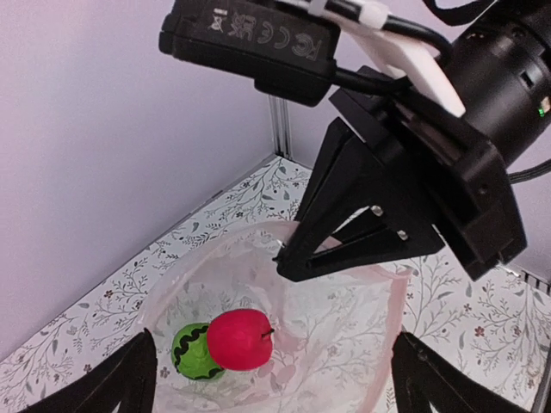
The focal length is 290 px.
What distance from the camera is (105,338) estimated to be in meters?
0.398

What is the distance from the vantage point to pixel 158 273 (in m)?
0.492

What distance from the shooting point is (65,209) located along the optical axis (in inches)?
15.68

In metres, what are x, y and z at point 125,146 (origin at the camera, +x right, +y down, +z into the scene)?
(-0.249, -0.095, 0.447)

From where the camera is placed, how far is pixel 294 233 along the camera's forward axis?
0.133 m

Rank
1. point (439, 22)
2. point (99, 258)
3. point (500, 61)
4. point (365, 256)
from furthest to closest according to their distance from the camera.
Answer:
1. point (99, 258)
2. point (439, 22)
3. point (365, 256)
4. point (500, 61)

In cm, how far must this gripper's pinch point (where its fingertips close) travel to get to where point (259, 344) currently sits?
22.0

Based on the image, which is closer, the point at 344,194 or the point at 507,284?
the point at 344,194

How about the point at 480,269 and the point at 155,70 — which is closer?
the point at 480,269

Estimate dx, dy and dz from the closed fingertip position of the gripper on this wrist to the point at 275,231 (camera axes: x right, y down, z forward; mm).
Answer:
(1, -38, 49)

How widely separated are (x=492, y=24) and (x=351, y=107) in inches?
2.95

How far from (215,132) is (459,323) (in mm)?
568

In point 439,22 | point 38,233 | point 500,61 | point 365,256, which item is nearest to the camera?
point 500,61

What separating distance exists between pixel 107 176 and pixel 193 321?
0.907ft

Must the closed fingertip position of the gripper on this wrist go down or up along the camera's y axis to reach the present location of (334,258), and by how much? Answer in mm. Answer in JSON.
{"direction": "up", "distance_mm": 25}

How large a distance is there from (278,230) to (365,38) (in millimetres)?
93

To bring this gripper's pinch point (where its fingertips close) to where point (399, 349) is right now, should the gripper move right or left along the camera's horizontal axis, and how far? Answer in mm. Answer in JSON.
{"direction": "right", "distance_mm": 44}

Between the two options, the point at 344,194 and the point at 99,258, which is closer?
the point at 344,194

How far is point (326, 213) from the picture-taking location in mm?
115

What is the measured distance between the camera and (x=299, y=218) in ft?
0.434

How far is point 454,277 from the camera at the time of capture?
42.3 centimetres

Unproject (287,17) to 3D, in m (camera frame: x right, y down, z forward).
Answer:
(0.004, -0.049, 0.067)

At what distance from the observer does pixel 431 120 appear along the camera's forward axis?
79 millimetres

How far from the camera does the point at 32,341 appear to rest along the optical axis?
1.257 ft

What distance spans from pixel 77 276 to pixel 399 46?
587mm

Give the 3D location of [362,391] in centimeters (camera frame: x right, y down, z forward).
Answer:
(11.7, 24.8, 31.9)

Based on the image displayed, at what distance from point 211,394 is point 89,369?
0.700 feet
